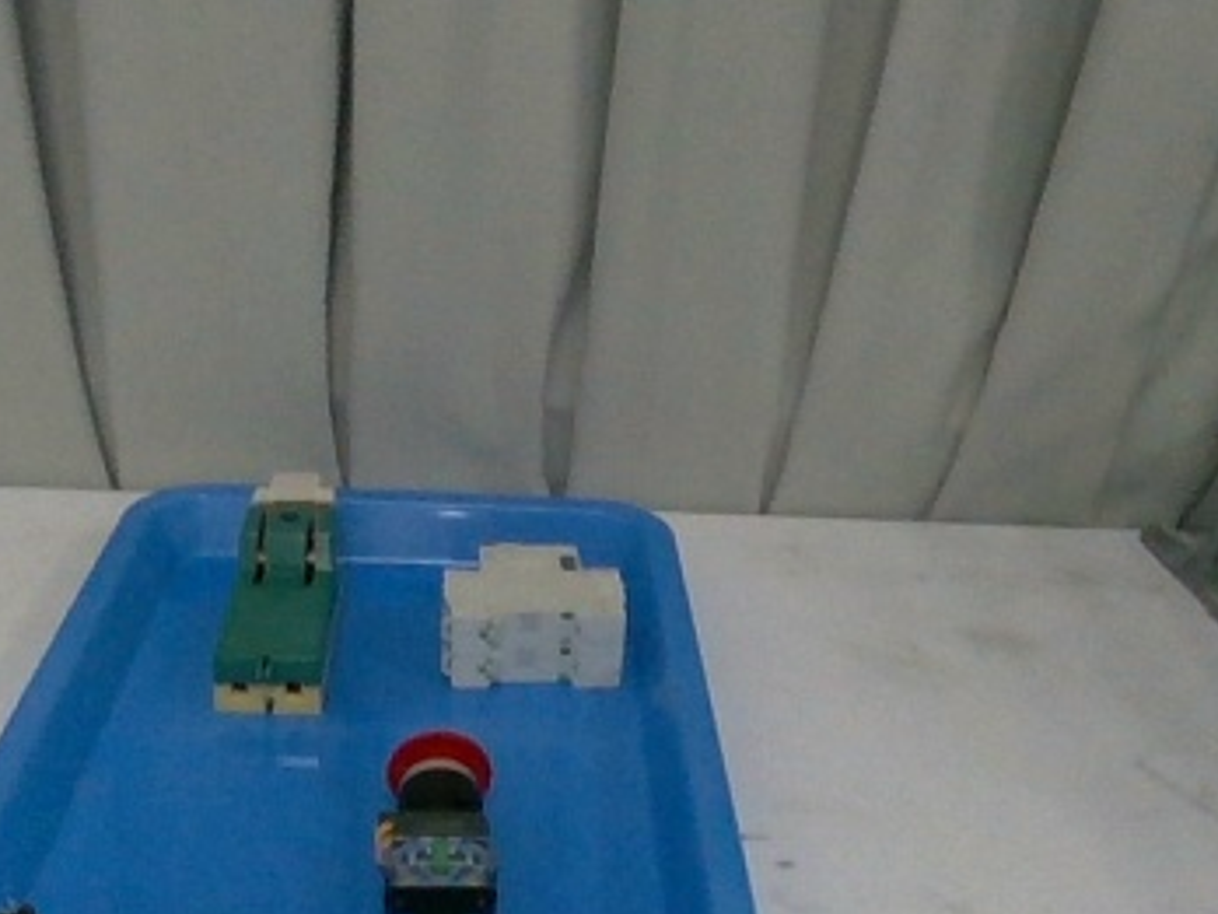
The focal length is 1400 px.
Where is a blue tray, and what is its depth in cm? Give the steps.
Location: (183, 842)
Opposite edges: (9, 723), (719, 758)
Apparent size = √((719 − 9)² + (758 − 723)²) = 711 px
True size ≈ 25.9 cm
Depth = focal length × true size ÷ apparent size = 1400 × 25.9 ÷ 711 = 51.0 cm
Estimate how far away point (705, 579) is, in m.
0.687
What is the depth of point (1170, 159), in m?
0.620
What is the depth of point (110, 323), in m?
0.676
